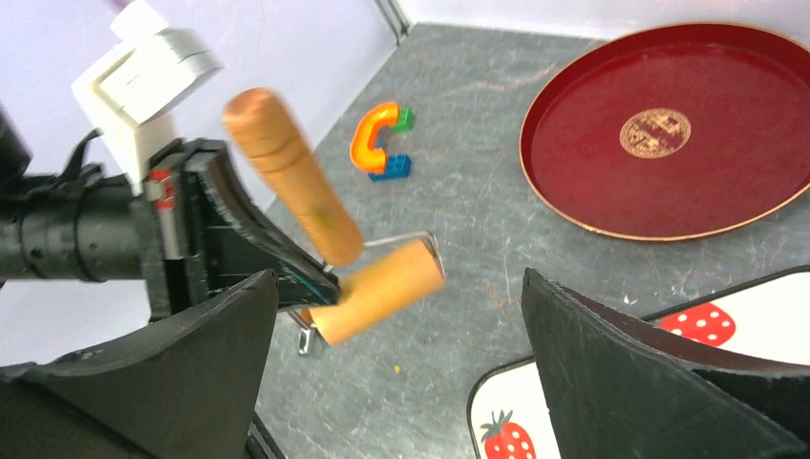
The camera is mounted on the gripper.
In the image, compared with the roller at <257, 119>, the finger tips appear lower.
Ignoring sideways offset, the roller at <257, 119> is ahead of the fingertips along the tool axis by 6.9 centimetres.
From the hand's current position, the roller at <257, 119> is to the left.
